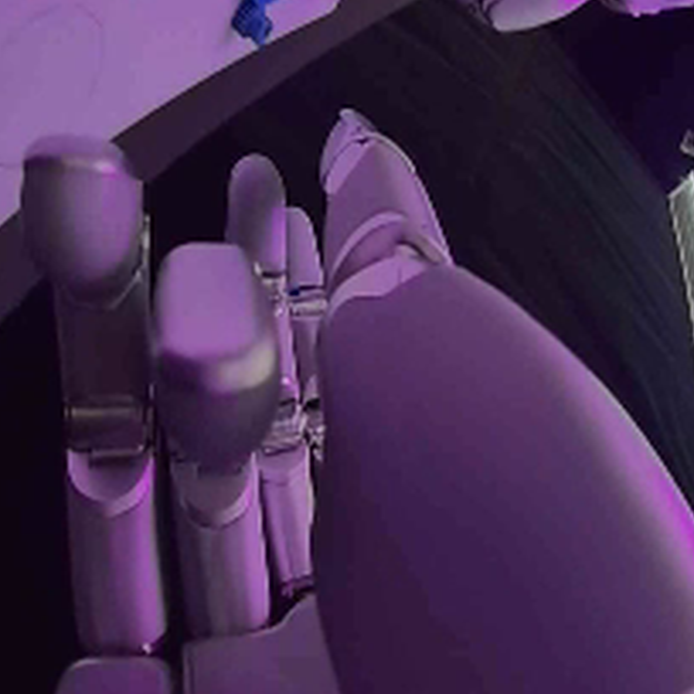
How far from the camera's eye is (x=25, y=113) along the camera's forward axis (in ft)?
0.505

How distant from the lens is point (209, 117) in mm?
344

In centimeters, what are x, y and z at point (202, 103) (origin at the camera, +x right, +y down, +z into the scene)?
(-11.2, -14.4, 31.8)

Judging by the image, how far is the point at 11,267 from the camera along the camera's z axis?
0.690ft

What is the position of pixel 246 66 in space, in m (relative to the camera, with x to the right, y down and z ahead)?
(-0.086, -0.181, 0.342)

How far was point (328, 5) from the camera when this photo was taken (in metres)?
0.364

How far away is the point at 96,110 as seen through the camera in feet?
0.647

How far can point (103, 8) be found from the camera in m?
0.155

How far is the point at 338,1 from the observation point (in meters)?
0.403

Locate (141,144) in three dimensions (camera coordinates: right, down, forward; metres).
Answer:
(-0.139, -0.104, 0.277)

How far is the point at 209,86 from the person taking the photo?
1.018ft

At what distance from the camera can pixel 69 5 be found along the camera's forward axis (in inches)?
5.42
